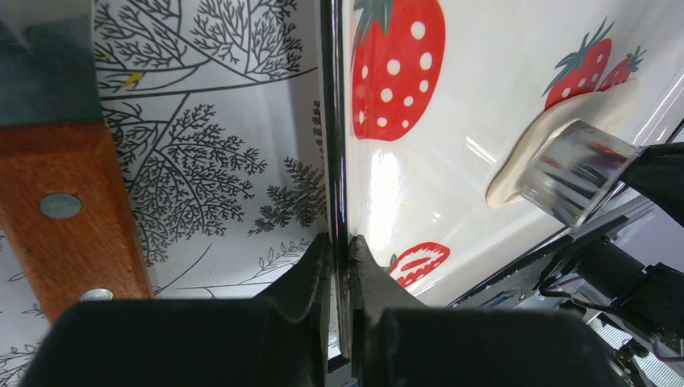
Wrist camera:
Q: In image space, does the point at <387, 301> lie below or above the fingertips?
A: below
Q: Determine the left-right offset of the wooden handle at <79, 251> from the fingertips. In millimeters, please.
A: left by 59 mm
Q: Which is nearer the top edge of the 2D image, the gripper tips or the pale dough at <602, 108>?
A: the pale dough at <602, 108>
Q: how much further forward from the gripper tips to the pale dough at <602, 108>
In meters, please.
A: 0.095 m
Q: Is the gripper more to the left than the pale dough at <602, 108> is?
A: yes
